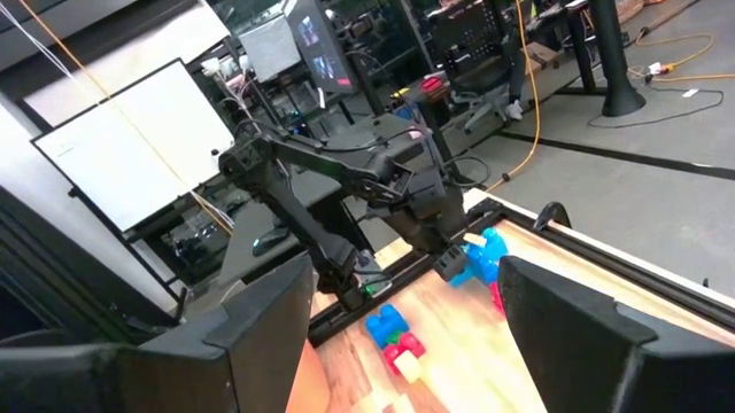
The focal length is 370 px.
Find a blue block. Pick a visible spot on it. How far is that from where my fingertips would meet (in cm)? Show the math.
Where the fingertips would meet: at (411, 270), depth ~ 10.9 cm
Blue block: at (386, 322), depth ~ 65.4 cm
Ahead = object depth - fingertip depth = 65.4 - 10.9 = 54.5 cm
Right of the fingertips ~ 1.0 cm
Down from the fingertips ~ 18.5 cm
Total distance = sqrt(ahead**2 + right**2 + down**2) = sqrt(54.5**2 + 1.0**2 + 18.5**2) = 57.6 cm
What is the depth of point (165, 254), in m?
3.31
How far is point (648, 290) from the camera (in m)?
0.51
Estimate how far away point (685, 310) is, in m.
0.47
